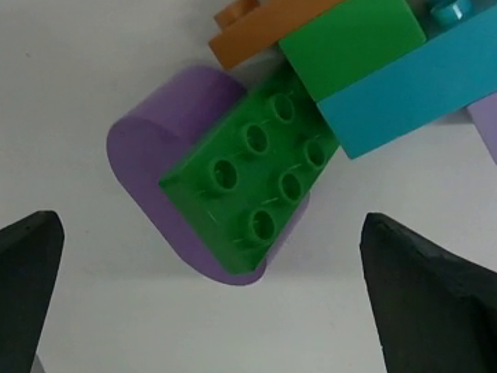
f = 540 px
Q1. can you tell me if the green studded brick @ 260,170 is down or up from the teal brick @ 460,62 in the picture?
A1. Down

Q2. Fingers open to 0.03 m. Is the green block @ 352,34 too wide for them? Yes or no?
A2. No

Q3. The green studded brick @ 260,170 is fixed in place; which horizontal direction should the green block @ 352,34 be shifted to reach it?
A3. Left

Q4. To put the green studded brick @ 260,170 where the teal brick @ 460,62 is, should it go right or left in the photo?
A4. Right

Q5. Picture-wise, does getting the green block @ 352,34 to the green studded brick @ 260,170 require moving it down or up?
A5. Down

